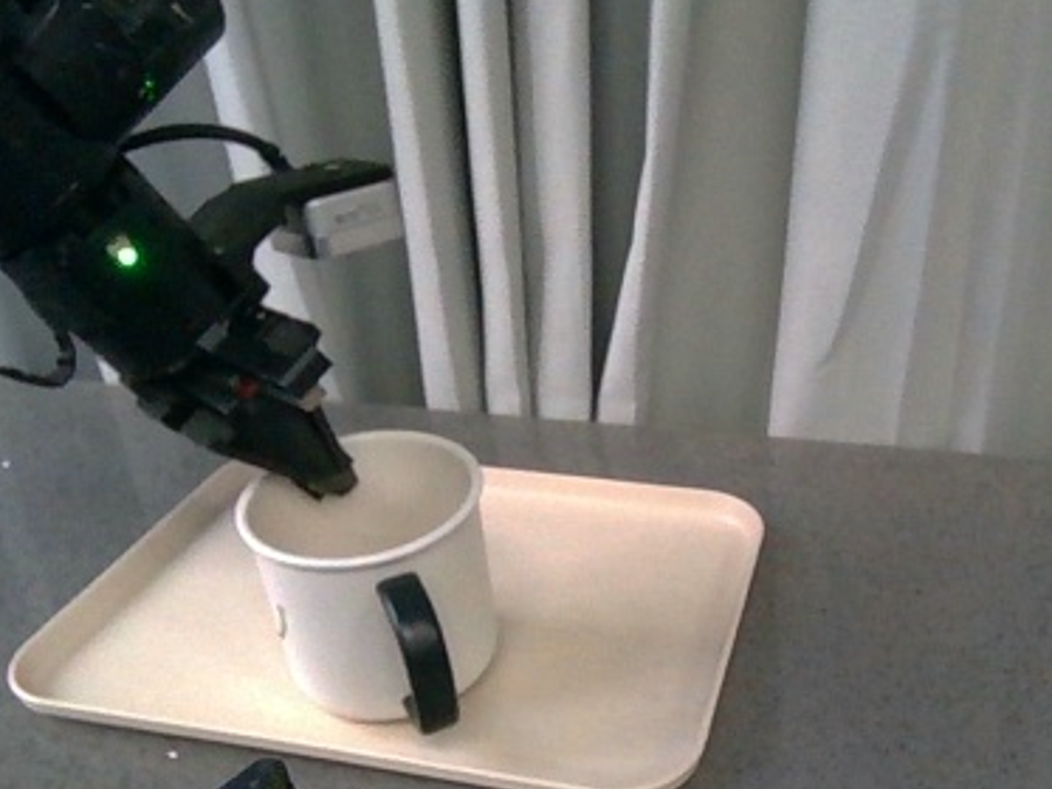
open gripper how much for the mug near (376, 581)?
[a] 14.5 centimetres [b] 23.7 centimetres [c] 38.9 centimetres [d] 8.8 centimetres
d
